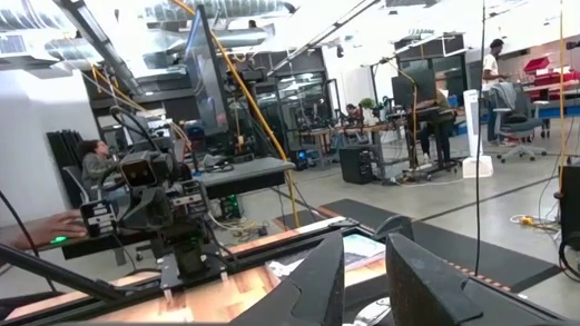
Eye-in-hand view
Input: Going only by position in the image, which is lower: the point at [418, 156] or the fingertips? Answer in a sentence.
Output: In the image, the fingertips appear lower than the point at [418, 156].
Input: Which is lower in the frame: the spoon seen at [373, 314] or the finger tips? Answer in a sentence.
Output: In the frame, the spoon seen at [373, 314] appears lower than the finger tips.
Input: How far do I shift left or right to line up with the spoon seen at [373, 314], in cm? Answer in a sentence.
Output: For the fingers to line up with the spoon seen at [373, 314], the hand should shift 4.4 cm right.
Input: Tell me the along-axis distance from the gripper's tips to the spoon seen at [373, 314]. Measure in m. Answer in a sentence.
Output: The remaining forward travel before the fingers are even with the spoon seen at [373, 314] is 0.316 m.
